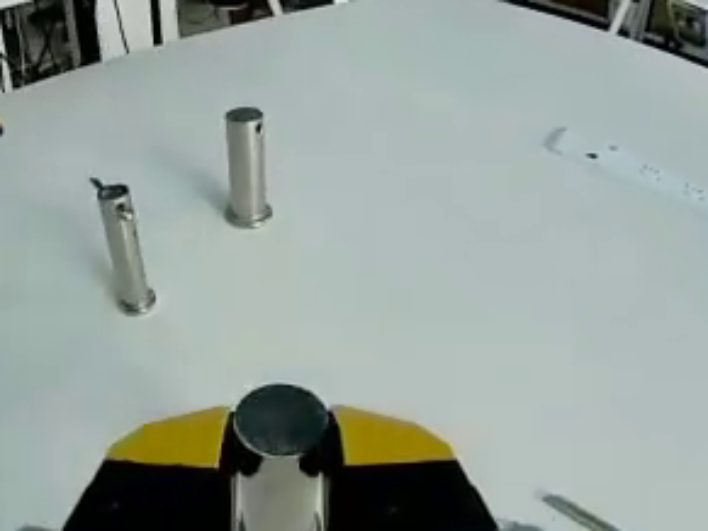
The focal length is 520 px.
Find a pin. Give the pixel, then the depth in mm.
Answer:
(281,481), 106 mm

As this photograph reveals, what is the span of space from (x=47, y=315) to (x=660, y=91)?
699 mm

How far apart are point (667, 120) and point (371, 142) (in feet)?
1.201

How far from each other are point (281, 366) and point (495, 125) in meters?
0.304

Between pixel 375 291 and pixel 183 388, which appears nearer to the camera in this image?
pixel 183 388

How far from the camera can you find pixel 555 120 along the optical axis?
1.458 feet

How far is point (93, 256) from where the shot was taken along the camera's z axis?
0.249 metres

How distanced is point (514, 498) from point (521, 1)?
18.557 feet

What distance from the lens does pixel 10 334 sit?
19.9 centimetres

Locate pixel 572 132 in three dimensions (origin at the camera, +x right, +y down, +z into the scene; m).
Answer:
(0.201, -0.110, 0.425)

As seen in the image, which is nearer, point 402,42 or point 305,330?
point 305,330

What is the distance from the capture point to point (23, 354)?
0.633ft

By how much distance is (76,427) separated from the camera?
172 millimetres

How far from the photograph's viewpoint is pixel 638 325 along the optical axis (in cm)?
24.5

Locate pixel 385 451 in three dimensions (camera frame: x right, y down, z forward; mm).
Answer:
(7, 37, 97)

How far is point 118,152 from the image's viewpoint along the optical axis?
0.338 metres

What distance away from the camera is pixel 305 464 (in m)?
0.104
